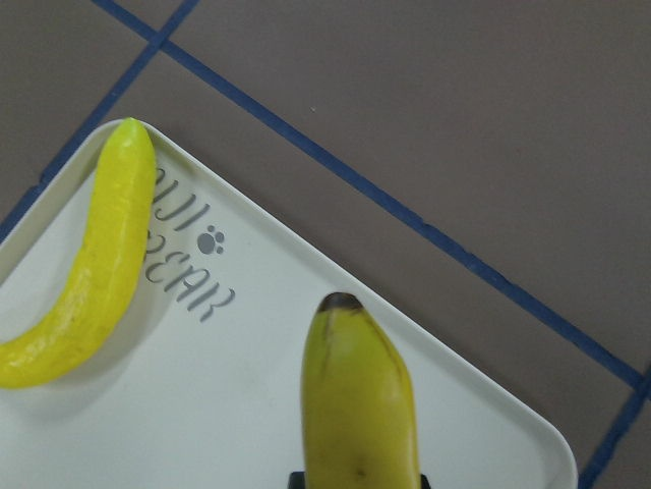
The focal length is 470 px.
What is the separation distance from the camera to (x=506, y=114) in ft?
1.077

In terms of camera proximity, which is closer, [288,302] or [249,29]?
[288,302]

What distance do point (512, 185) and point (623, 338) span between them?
0.393ft

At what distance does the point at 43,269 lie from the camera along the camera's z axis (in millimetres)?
330

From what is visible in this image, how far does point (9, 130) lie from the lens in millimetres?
350

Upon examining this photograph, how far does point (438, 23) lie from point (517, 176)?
12.5 centimetres

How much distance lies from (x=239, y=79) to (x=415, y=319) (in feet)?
0.693

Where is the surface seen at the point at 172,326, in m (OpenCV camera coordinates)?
(-0.103, 0.053, 0.318)

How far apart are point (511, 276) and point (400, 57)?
6.78 inches

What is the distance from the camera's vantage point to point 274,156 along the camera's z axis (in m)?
0.335

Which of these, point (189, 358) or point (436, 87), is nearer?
point (189, 358)

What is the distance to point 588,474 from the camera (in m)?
0.290

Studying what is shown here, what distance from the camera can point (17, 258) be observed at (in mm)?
333

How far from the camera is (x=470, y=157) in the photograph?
32.5cm

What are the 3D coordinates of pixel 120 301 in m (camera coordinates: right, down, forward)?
(-0.128, 0.033, 0.294)

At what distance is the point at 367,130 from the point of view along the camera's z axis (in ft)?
1.092

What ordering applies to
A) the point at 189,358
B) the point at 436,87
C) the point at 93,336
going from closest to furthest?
the point at 93,336 < the point at 189,358 < the point at 436,87

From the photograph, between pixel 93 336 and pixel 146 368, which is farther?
pixel 146 368

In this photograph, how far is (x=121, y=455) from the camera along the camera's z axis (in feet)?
1.004

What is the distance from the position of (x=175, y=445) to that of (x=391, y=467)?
22.5cm

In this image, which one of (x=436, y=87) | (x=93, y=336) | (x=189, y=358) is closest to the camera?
(x=93, y=336)

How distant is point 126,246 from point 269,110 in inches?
5.35

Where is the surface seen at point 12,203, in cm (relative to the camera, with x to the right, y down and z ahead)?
(-22.7, -3.2, 34.1)
